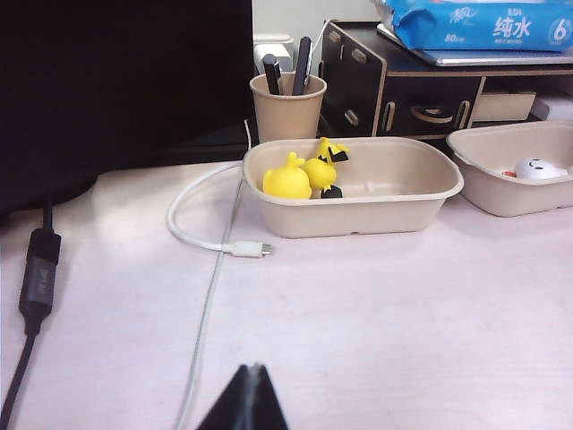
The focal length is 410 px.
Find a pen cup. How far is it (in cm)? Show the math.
Pixel: (285, 116)
Endpoints: (255, 109), (320, 103)
Span in pixels = √((320 − 255)² + (109 − 103)²) = 65 px
True span ≈ 6.2 cm
Distance = focal length × true span / span in pixels = 410 × 6.2 / 65 = 39.1 cm
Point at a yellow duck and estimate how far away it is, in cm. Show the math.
Pixel: (287, 181)
Endpoints: (264, 175), (307, 175)
Span in pixels = 307 − 264 = 43 px
True span ≈ 3.8 cm
Distance = focal length × true span / span in pixels = 410 × 3.8 / 43 = 36.2 cm
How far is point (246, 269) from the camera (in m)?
0.31
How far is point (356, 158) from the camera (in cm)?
39.3
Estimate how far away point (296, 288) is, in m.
0.30
